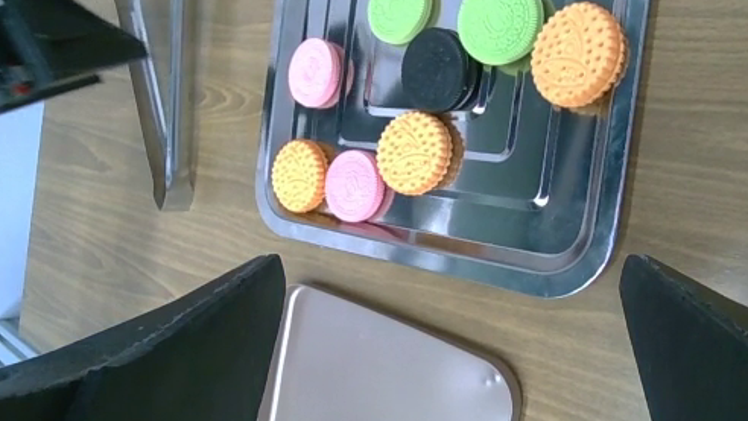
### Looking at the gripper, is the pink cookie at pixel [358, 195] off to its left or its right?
left

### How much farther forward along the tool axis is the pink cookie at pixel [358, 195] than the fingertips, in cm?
approximately 16.0 cm

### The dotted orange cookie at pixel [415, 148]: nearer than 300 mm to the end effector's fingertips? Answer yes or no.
yes

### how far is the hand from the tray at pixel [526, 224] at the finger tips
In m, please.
approximately 0.162 m

